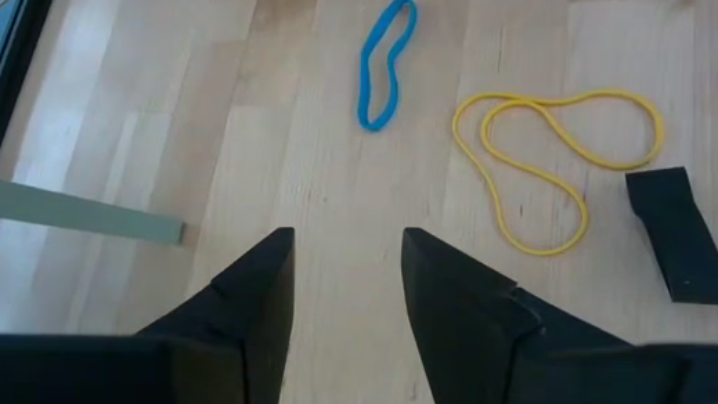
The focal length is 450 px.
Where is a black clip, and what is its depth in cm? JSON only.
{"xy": [678, 249], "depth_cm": 15.7}
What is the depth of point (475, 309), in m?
0.07
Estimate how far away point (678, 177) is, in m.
0.17
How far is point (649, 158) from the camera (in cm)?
18.4
